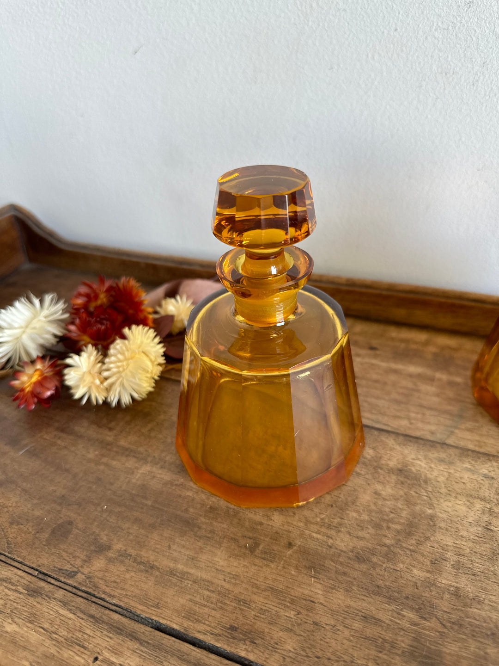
- length estimate for the bottle shoulder @ x=267, y=340: 80 millimetres
- the orange dried flower @ x=105, y=311 width: 41 millimetres
- approx. length of the amber glass decanter @ x=267, y=357: 170 millimetres
- the orange dried flower @ x=105, y=311 vs the bottle shoulder @ x=267, y=340 farther: the orange dried flower
- the faceted glass stopper @ x=263, y=207 breadth: 45 millimetres
